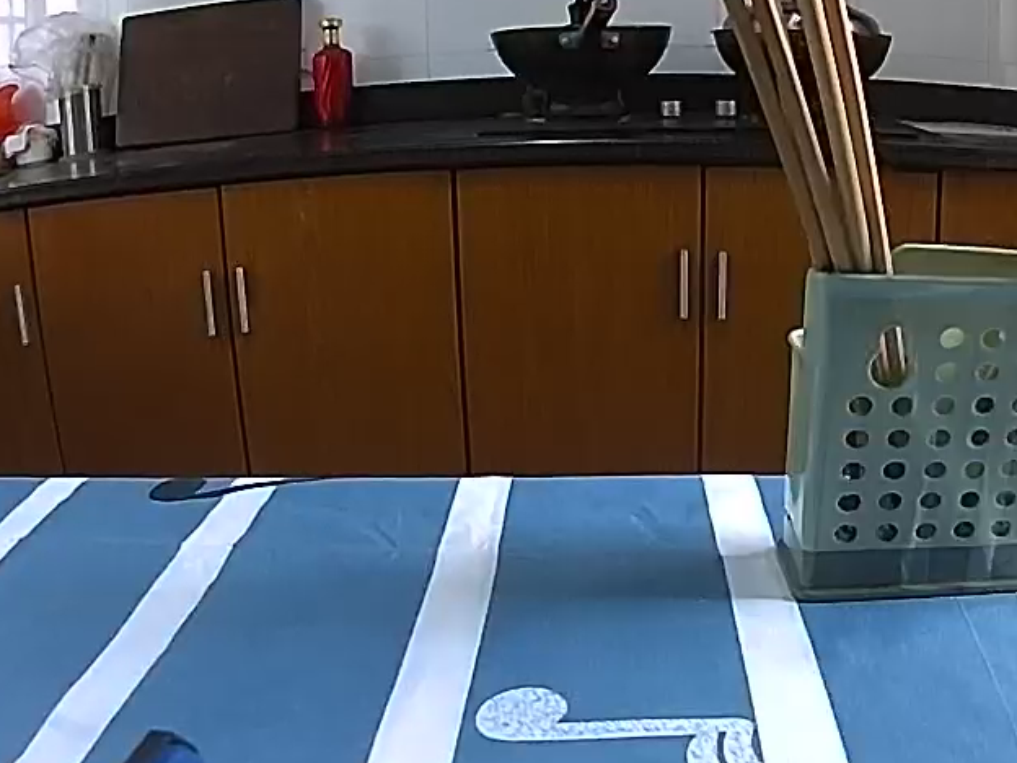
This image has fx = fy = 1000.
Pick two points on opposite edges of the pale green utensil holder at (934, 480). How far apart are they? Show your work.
True size ≈ 15.6 cm
Opposite edges: (939, 591), (958, 246)
Size in pixels = √((958 - 939)² + (591 - 246)²) = 346 px
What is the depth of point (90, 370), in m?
1.545
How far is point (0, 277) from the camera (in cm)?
147.6
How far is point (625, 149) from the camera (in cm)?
145.7
